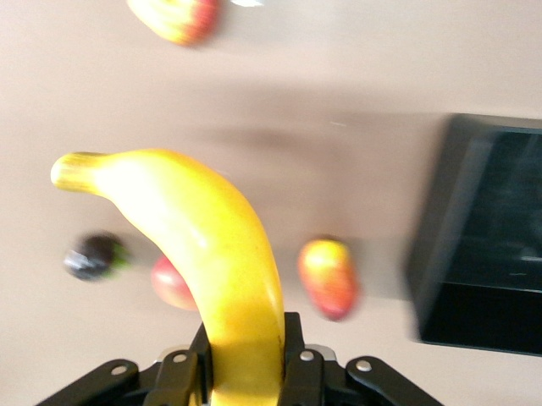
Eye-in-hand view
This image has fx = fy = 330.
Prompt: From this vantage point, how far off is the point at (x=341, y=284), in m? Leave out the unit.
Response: 0.400

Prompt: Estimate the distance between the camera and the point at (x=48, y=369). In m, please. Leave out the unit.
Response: 0.623

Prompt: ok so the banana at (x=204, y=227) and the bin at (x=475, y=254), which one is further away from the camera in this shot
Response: bin

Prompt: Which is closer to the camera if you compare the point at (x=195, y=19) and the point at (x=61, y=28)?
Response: point at (x=195, y=19)

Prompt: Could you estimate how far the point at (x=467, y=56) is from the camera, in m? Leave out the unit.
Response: 0.318

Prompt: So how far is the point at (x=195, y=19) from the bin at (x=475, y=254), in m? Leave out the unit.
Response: 0.419

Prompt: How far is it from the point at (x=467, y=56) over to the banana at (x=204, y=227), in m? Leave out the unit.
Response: 0.327

